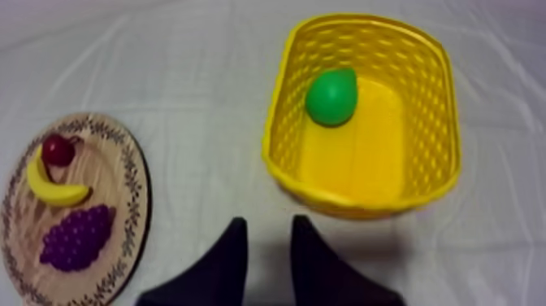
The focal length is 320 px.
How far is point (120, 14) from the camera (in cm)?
51.6
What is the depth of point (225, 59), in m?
0.447
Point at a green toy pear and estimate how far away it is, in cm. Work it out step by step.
Position in the image: (331, 97)
Edges: (331, 70), (331, 127)
Size in pixels = 127 - 70 = 57 px
Actual size ~ 6.9 cm
Distance = focal length * actual size / size in pixels = 320 * 6.9 / 57 = 38.7 cm
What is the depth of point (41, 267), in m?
0.333
